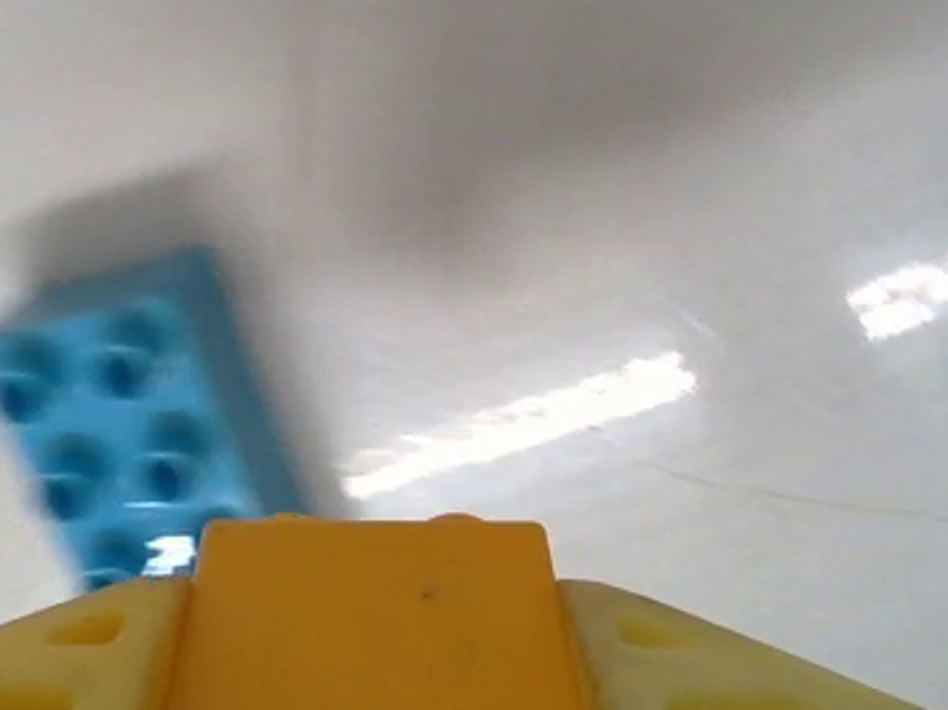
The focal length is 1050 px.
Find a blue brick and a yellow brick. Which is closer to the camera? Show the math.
Blue brick: pixel (134, 409), depth ≈ 13.9 cm
Yellow brick: pixel (361, 689), depth ≈ 7.2 cm
Compare the depths: 7.2 < 13.9
Closer to the camera: yellow brick
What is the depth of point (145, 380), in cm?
13.8
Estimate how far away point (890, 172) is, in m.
0.133
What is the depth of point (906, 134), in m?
0.131
